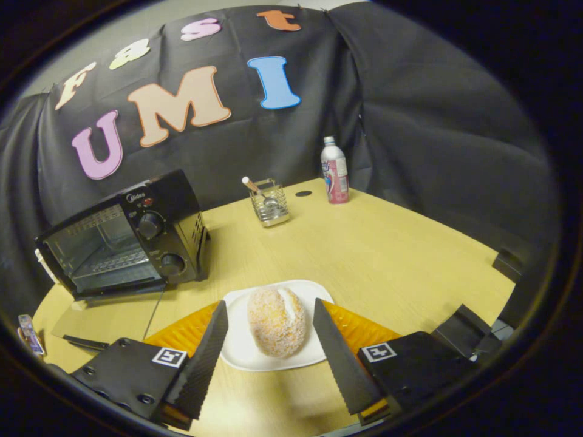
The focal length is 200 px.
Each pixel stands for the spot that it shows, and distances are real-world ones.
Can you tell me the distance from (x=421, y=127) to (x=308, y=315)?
2.632 feet

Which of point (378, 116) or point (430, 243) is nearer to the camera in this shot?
point (430, 243)

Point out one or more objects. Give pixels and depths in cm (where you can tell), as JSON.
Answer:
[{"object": "white plate", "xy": [248, 355], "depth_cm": 15.6}, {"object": "black toaster oven", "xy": [124, 240], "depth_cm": 38.7}, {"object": "bottle", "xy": [334, 171], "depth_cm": 47.1}, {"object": "wire holder", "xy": [269, 206]}, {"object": "worktop", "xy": [376, 255], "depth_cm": 29.7}]

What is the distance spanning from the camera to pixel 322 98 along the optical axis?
66.8cm

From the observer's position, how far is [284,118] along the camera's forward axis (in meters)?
0.677

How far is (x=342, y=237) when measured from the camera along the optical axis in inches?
14.63

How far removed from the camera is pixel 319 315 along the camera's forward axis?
4.85 inches

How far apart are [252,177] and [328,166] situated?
1.174ft

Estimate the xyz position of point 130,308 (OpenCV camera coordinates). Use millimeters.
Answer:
(-278, 179, 226)

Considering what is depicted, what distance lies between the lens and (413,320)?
0.538 ft

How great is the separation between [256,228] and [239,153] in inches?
15.31

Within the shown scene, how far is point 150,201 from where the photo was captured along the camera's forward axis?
21.2cm

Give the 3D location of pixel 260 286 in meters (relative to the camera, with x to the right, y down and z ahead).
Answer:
(-0.043, 0.113, 0.270)

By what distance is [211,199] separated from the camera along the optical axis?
2.357 feet

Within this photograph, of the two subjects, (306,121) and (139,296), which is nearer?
(139,296)

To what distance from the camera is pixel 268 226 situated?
468mm

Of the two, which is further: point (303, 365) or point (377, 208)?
point (377, 208)

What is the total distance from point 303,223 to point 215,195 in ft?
1.406
